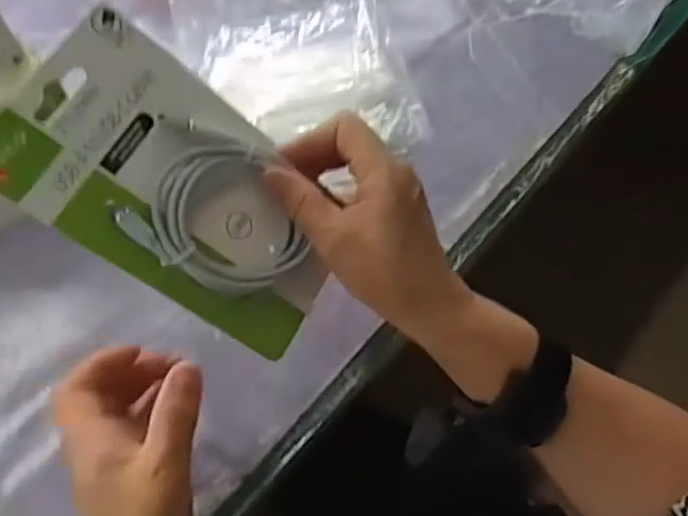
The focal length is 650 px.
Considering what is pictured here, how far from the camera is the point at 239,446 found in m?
0.443

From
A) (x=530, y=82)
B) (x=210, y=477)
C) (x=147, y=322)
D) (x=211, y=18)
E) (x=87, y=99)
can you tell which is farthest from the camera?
(x=211, y=18)

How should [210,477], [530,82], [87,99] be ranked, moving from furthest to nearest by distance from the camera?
[530,82] → [210,477] → [87,99]

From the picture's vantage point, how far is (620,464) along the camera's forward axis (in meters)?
0.331

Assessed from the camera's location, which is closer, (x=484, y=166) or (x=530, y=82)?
(x=484, y=166)

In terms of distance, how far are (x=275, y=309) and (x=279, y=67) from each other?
292 mm

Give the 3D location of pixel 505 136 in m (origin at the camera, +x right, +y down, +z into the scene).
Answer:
(0.134, -0.101, 0.526)

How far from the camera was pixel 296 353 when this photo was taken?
0.468 metres

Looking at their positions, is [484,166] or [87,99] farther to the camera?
[484,166]

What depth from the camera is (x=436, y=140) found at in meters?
0.528

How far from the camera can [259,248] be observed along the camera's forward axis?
363mm

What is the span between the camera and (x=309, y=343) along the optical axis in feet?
1.554

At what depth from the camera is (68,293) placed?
1.681ft

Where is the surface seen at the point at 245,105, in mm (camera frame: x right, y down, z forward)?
(-84, -132, 565)

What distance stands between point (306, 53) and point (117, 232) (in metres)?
0.323

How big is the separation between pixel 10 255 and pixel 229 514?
265mm

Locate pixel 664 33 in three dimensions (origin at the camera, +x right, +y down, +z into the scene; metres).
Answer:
(0.304, -0.213, 0.577)

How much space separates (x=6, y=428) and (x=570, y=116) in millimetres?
479

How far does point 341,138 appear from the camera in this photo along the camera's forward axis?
341 mm

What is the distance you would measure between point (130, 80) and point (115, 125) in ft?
0.076

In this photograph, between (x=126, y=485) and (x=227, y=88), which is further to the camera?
(x=227, y=88)

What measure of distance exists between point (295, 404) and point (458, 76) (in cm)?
32.1

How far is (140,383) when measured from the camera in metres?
0.389
